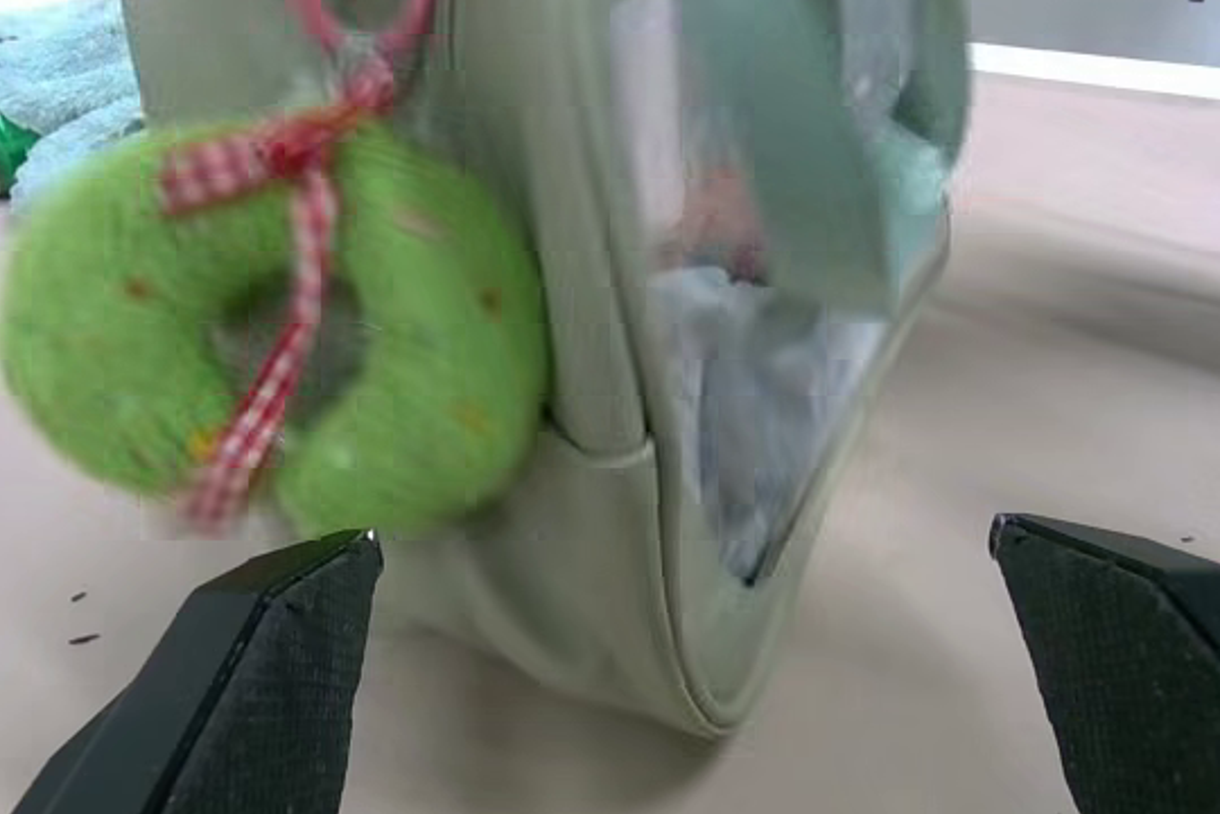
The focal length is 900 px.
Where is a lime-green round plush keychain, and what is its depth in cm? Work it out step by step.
Location: (145, 249)
Endpoints: (77, 464), (494, 205)
Size in pixels = sqrt((494 - 77)**2 + (464 - 205)**2) = 491 px
Physical size ~ 6.5 cm
Distance = focal length * physical size / size in pixels = 900 * 6.5 / 491 = 11.9 cm
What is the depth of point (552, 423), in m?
0.120
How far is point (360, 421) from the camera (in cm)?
11.2
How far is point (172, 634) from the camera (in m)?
0.073
